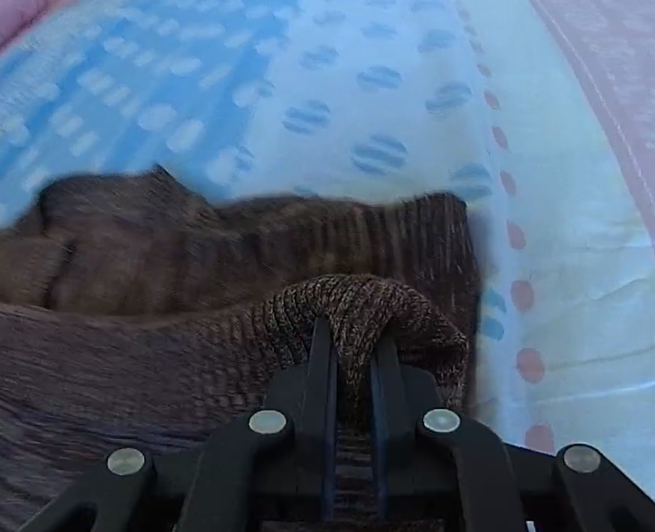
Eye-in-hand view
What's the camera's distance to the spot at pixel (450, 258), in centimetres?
It's roughly 17.3 cm from the lens.
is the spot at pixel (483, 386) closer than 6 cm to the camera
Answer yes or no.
no
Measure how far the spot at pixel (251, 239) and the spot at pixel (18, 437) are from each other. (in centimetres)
Just about 13.9 cm.
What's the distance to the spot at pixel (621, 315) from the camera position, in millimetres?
152 mm.
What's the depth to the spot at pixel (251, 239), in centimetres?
Maybe 19.1 cm.
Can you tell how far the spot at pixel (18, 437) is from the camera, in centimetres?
That's 15.4 cm.
